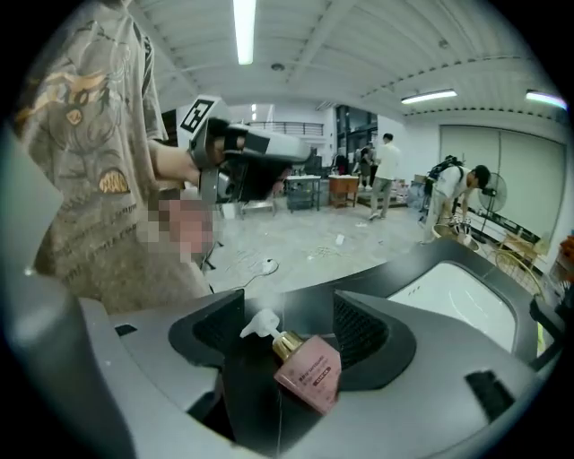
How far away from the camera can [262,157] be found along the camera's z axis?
14.2 centimetres

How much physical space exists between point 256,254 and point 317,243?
827 mm

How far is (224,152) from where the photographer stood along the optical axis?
15.0cm

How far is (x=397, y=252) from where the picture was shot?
1481 millimetres

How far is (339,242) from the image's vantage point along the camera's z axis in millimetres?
1795

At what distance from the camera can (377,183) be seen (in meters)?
2.232

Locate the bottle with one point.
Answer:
(308, 371)

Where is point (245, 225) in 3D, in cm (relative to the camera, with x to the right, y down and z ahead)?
(-75.8, -0.8, 244.0)

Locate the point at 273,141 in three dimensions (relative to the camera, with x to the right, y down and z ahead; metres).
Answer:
(-0.014, -0.091, 0.131)

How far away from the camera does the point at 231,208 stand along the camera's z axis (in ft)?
9.123

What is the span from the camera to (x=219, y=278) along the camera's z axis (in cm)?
124.7

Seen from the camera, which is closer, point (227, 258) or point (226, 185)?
point (226, 185)

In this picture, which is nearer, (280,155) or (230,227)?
(280,155)

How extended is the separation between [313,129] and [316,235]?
4.712 m

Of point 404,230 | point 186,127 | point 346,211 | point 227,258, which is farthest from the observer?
point 346,211

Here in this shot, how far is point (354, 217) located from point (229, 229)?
2.456 metres

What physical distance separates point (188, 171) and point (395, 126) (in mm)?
5401

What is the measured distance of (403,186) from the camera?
320.4 centimetres
